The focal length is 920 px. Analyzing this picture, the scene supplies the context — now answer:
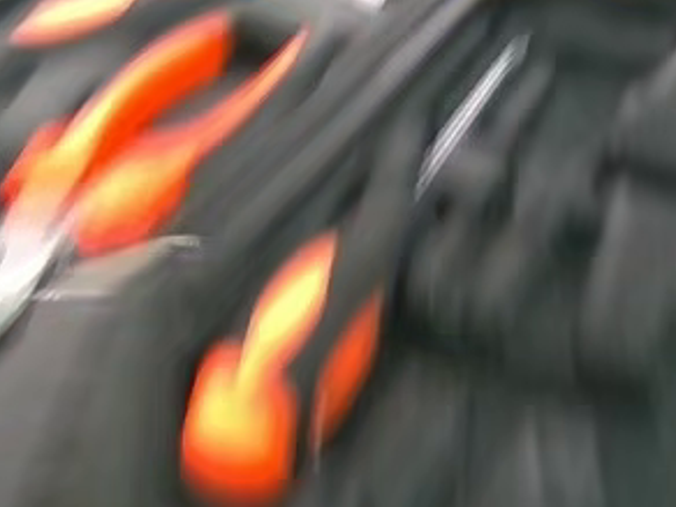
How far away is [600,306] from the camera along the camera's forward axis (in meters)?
0.187

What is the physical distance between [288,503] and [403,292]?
2.20 inches

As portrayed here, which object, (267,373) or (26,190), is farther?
(26,190)

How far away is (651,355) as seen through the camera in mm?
183

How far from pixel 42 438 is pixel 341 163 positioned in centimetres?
16.4

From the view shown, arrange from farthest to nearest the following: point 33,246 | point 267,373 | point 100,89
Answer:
1. point 100,89
2. point 33,246
3. point 267,373

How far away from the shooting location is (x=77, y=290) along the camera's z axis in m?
0.082

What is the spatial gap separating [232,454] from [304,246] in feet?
0.182

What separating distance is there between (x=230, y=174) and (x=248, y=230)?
23mm

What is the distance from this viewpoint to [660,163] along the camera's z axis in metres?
0.233

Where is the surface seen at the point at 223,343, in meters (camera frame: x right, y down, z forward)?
(-0.022, 0.018, 0.181)

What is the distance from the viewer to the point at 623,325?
18.5cm

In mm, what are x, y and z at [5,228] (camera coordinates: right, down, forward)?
(-76, -6, 212)

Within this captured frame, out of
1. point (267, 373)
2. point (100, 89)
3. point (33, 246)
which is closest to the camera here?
point (267, 373)

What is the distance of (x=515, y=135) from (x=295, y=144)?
5.6 centimetres

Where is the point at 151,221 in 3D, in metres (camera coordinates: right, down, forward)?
(-0.042, -0.007, 0.212)

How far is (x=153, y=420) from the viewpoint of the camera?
8.7 cm

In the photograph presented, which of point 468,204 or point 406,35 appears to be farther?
point 406,35

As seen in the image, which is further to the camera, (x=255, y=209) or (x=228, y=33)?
(x=228, y=33)

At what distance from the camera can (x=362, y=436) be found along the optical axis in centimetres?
17.1

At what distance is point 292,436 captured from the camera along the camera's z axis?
0.166 meters

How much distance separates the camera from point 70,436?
7.0cm

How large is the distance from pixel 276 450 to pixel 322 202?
0.071 m
